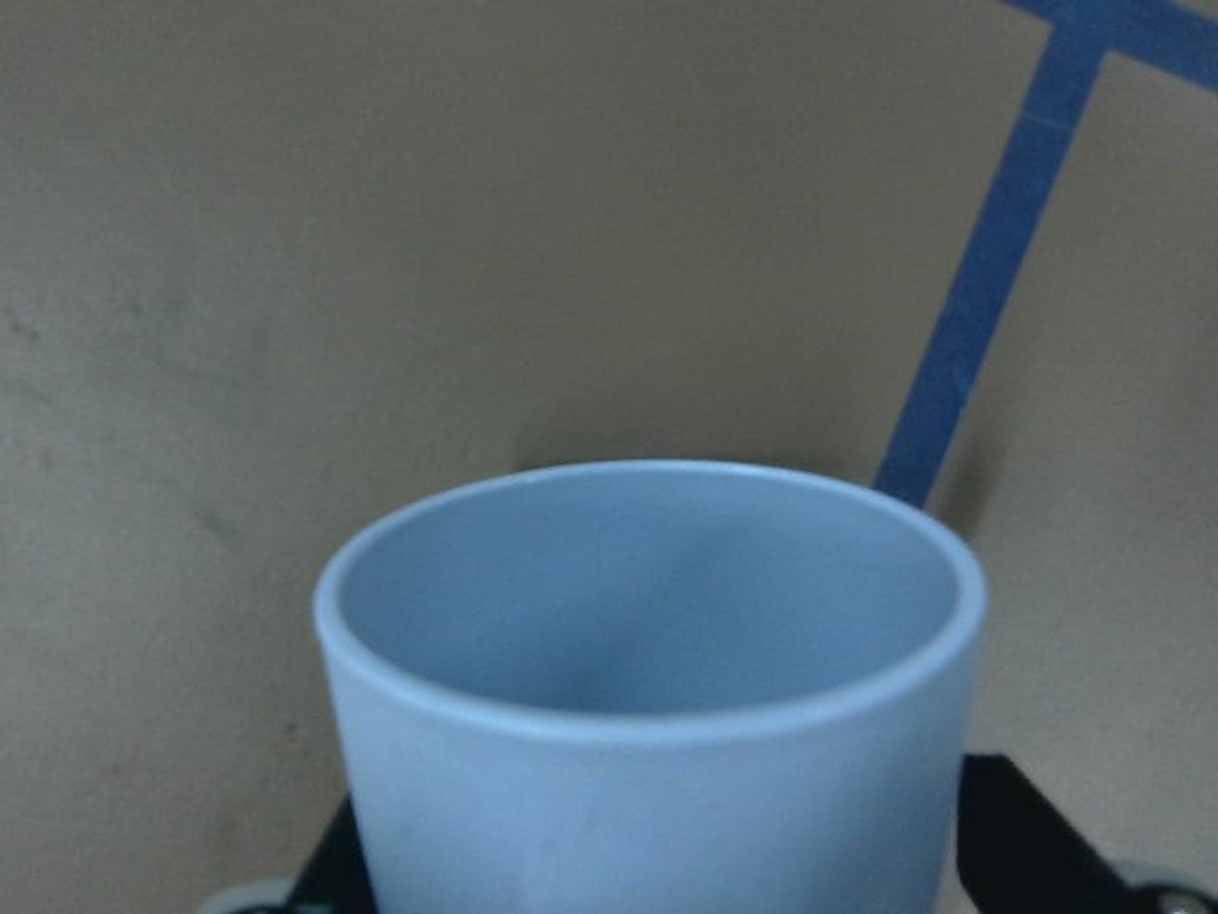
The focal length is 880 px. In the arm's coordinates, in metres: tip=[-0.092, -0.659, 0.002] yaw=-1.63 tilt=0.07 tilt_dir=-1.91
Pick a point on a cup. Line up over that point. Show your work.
Cup: at (636, 686)
Where the gripper would land: (677, 774)
Error right in the image ≈ -0.007 m
Error up in the image ≈ 0.020 m
Image right, in the arm's axes = (cos(yaw), sin(yaw)) = (cos(-1.63), sin(-1.63)) = (-0.059, -0.998)
Image up, in the arm's axes = (-sin(yaw), cos(yaw)) = (0.998, -0.059)
Move = error right * image right + error up * image up = -0.007 * (-0.059, -0.998) + 0.020 * (0.998, -0.059) = (0.020, 0.006) m
New position = tip + move = (-0.092, -0.659) + (0.020, 0.006) = (-0.072, -0.653) m
Length of the move = sqrt(0.020^2 + 0.006^2) = 0.021 m
Lined up before the move (within 0.02 m)? 0.021 >= 0.02, so no
